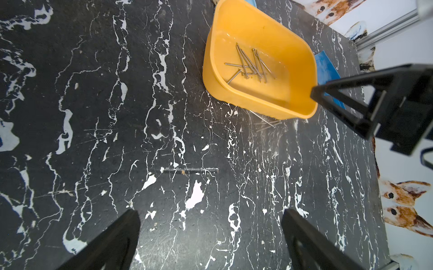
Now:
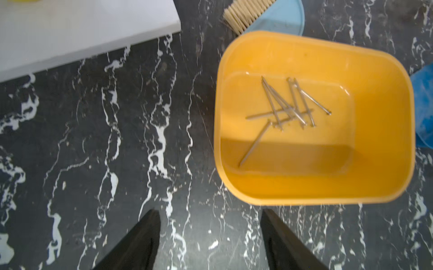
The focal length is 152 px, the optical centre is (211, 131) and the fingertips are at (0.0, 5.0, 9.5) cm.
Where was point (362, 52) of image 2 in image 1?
[292, 34]
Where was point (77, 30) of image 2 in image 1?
out of view
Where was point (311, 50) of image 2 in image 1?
[267, 23]
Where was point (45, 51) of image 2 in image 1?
out of view
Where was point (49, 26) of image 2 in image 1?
out of view
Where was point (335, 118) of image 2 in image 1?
[278, 82]
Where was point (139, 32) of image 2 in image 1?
out of view
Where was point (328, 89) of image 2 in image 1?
[275, 64]
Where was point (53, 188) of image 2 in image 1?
[65, 87]
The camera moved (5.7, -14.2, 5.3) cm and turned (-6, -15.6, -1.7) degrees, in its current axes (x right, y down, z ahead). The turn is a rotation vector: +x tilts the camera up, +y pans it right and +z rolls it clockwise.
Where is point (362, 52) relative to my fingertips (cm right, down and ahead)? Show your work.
Match in image 1: (292, 34)
Lens distortion: small, but non-square pixels can throw off triangulation
Depth: about 18.2 cm
Right of the camera: about 18.3 cm
Down from the camera: about -8.9 cm
From the fingertips = (right, down, depth) - fingertips = (18.3, -8.9, 18.2) - (0.0, 5.0, 9.5) = (18.3, -13.9, 8.7) cm
Between the fingers? no
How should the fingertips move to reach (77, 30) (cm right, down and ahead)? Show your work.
Match in image 1: out of view, so can't triangulate
Depth: about 16.8 cm
Right of the camera: about -14.9 cm
Down from the camera: about -10.6 cm
From the fingertips = (right, down, depth) - fingertips = (-14.9, -10.6, 16.8) - (0.0, 5.0, 9.5) = (-14.9, -15.6, 7.3) cm
Between the fingers? no
